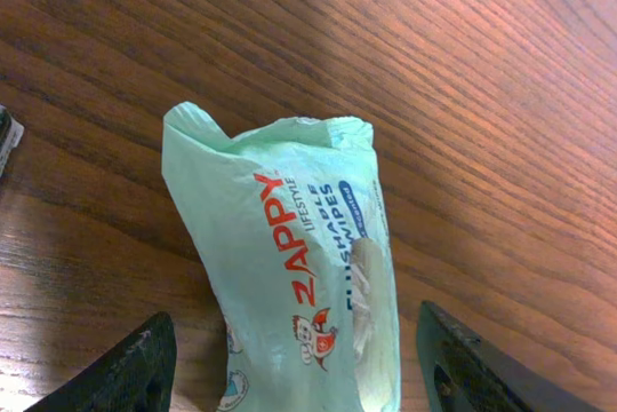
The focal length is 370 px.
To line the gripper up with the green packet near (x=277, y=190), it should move 0.1 cm to the left and 4.2 cm up.
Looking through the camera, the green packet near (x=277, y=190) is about 7.6 cm away.
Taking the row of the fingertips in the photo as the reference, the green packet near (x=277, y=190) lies above it.
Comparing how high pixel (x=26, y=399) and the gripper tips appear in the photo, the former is lower.
